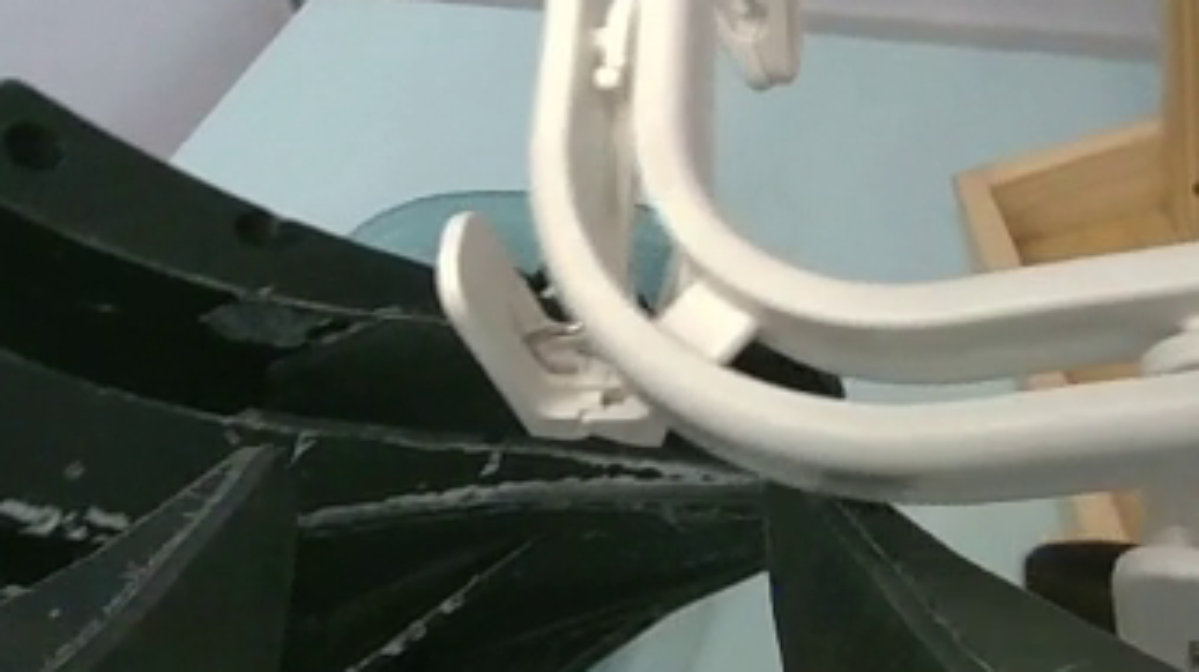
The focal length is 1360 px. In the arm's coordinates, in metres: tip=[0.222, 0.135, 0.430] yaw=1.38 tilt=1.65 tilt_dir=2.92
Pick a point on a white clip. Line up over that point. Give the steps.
White clip: at (566, 393)
Spot straight below the gripper: below the image
Error right in the image: about 0.000 m
Error up in the image: about 0.020 m
Image right, in the arm's axes = (cos(yaw), sin(yaw)) = (cos(1.38), sin(1.38)) = (0.190, 0.982)
Image up, in the arm's axes = (-sin(yaw), cos(yaw)) = (-0.982, 0.190)
Move = error right * image right + error up * image up = 0.000 * (0.190, 0.982) + 0.020 * (-0.982, 0.190) = (-0.020, 0.004) m
New position = tip + move = (0.222, 0.135) + (-0.020, 0.004) = (0.202, 0.139) m
Length of the move = sqrt((-0.020)^2 + 0.004^2) = 0.02040 m
Lined up before moving (within 0.02 m)? 0.02040 >= 0.02, so no
